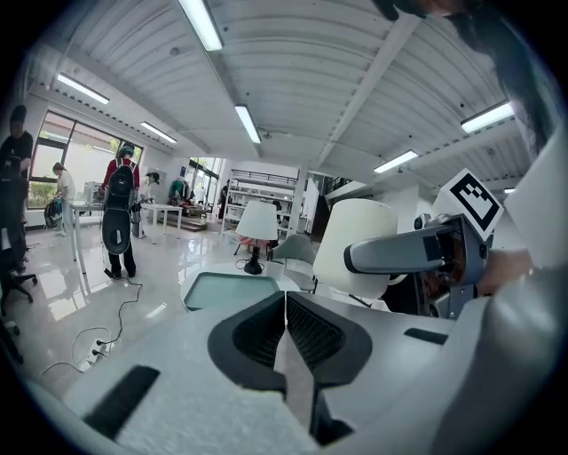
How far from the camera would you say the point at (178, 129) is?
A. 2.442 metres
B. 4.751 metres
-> A
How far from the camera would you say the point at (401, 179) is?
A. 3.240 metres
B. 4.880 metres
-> A
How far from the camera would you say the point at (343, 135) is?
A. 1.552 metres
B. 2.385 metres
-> B
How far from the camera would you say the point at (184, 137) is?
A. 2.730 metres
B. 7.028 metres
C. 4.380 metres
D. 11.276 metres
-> A
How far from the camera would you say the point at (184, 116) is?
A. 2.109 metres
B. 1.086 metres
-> A
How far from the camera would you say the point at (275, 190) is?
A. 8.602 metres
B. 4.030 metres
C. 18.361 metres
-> B
